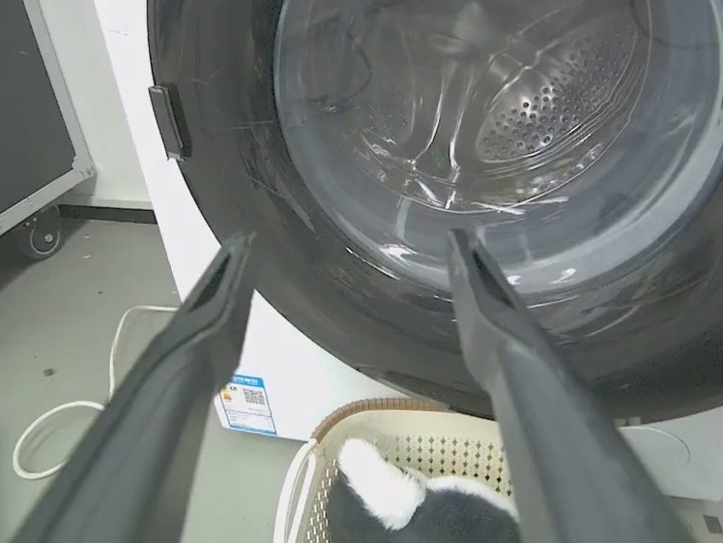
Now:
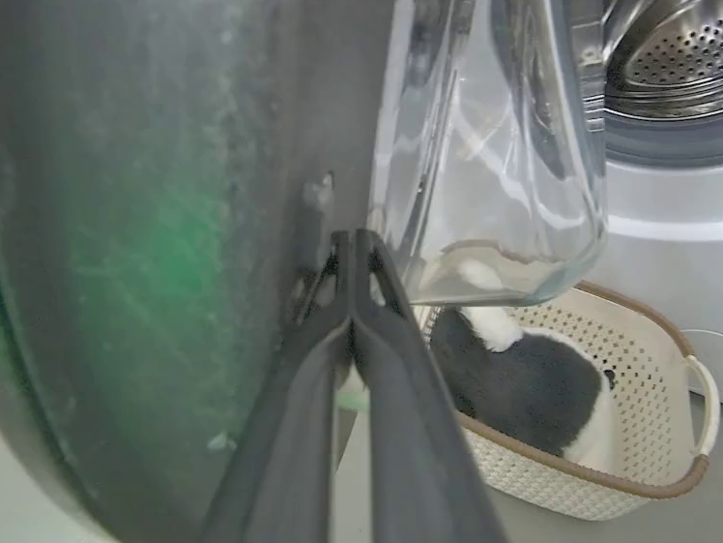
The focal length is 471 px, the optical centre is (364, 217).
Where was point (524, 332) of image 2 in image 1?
[427, 491]
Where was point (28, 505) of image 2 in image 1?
out of view
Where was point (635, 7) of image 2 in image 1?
[464, 93]
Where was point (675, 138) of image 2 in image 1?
[515, 233]
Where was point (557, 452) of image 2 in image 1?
out of view
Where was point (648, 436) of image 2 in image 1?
out of view
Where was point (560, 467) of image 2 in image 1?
out of view
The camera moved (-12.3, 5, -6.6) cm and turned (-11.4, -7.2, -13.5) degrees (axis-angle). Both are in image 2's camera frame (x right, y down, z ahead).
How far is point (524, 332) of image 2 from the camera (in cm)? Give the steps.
Match in image 1: (427, 491)
Lens distortion: small
With the camera's turn undone = (427, 491) rotated by (11.4, 7.2, 13.5) degrees = (429, 394)
Disparity in x = 429 - 524 = -95 px
Pixels from centre = 429 - 364 = 65 px
Depth = (focal length * move right - pixels from centre * move ahead) / disparity = (471 * (-12.3) - 65 * (-6.6)) / (-95) = (-5793.3 - (-429)) / (-95) = -5364.3 / (-95) = 56.5 cm
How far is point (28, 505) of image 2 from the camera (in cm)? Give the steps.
Match in image 1: out of view, so can't triangulate
Depth by eye ~ 49.9 cm
